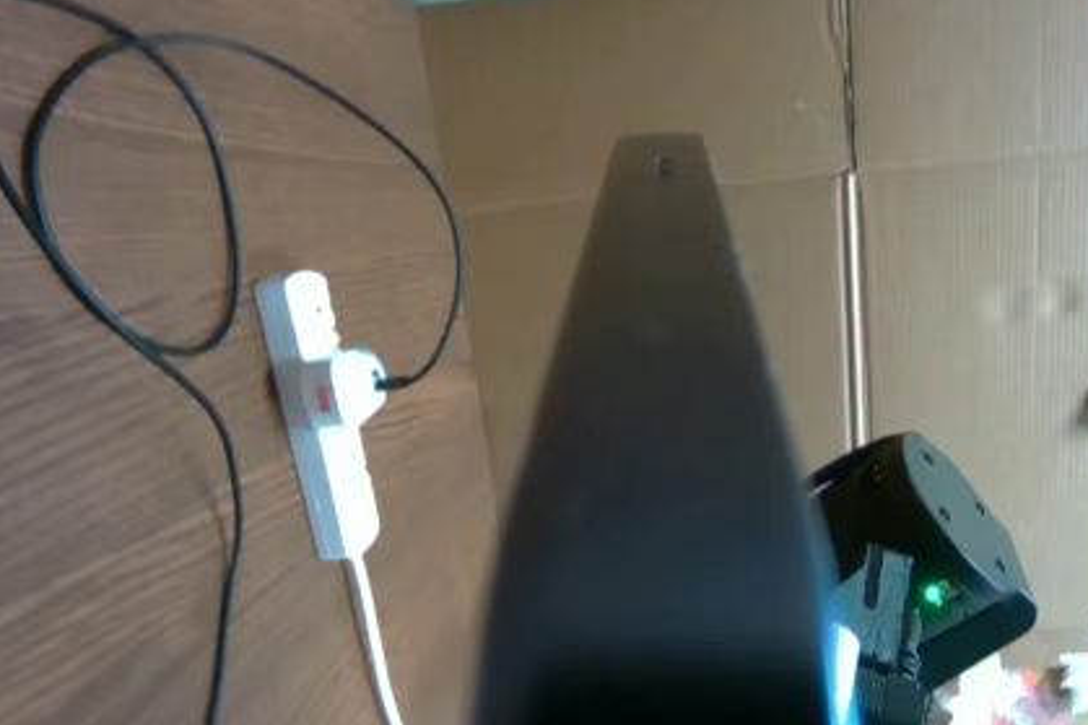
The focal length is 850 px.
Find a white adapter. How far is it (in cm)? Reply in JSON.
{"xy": [331, 378], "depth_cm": 56.0}
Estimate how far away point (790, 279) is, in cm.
93.3
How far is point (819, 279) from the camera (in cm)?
93.0
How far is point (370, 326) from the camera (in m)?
0.724
